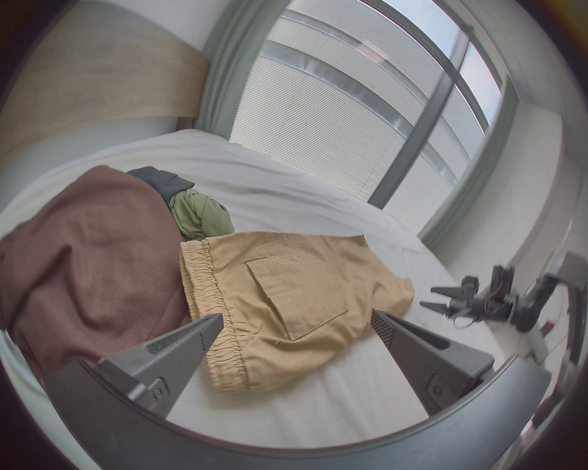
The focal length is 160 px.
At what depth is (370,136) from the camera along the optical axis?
3.520 ft

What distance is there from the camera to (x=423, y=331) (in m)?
0.05

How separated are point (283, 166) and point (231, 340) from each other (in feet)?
3.02

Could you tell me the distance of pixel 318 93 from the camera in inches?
34.33

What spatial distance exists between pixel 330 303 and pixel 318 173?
1186 millimetres

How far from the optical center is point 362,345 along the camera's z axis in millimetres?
207

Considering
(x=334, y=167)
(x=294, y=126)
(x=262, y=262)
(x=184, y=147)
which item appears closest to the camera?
(x=262, y=262)

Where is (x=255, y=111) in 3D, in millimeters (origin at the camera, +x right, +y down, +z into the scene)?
(-265, -857, 904)

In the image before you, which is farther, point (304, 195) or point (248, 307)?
point (304, 195)

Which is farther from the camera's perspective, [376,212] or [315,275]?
[376,212]

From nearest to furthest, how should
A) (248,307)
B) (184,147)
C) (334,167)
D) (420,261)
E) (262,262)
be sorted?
(248,307), (262,262), (184,147), (420,261), (334,167)

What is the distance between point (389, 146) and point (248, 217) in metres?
1.41

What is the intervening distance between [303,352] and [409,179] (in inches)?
63.25

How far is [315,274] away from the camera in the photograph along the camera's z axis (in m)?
0.24

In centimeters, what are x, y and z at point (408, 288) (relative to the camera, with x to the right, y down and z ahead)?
(28.6, 13.2, 33.2)

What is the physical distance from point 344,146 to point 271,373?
135.9 cm

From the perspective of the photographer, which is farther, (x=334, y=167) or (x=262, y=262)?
(x=334, y=167)

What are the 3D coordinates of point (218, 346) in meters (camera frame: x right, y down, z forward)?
(-0.064, 0.094, 0.109)

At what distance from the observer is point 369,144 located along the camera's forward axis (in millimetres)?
1113

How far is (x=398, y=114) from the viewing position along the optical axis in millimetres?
967

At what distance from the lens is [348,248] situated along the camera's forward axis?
400 mm

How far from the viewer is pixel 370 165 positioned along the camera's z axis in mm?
1222

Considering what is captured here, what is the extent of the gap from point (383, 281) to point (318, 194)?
0.51 meters
